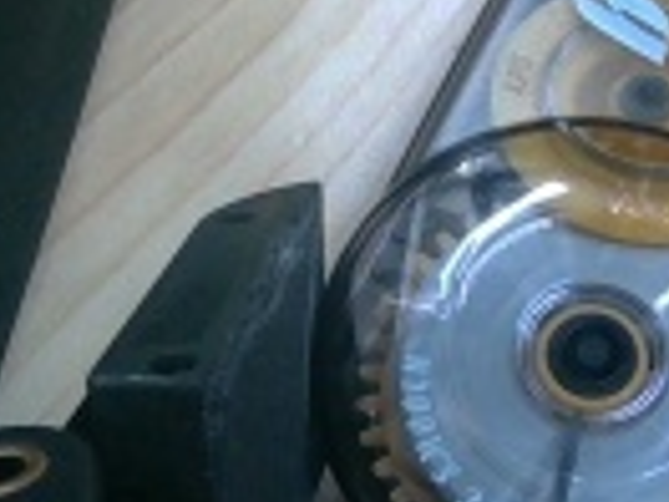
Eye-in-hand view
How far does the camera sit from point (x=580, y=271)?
Roughly 0.089 m
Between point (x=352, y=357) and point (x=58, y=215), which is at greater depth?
Point (x=58, y=215)
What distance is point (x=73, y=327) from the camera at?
Roughly 0.131 m
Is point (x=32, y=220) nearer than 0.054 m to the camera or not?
No
